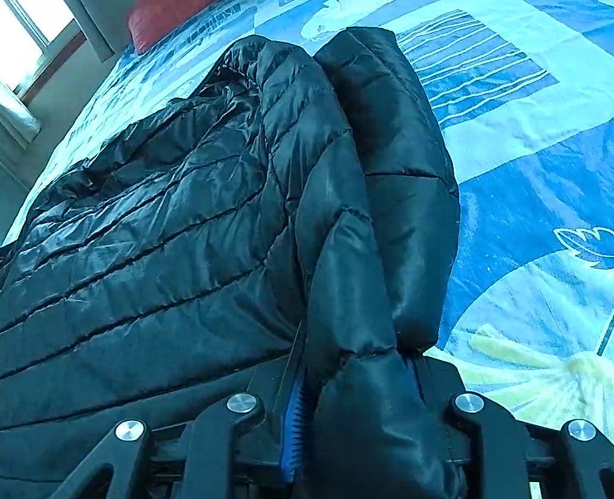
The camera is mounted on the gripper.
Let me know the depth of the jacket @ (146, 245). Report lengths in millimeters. Roughly 199 mm from the viewpoint.
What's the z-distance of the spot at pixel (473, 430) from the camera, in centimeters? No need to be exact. 7 cm from the camera.
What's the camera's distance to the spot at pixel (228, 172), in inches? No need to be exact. The spot at pixel (228, 172) sits about 8 in away.
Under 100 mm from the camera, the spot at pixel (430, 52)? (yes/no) No
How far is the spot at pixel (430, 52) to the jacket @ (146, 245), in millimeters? Close to 224 mm.
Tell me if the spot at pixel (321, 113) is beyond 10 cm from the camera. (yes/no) Yes
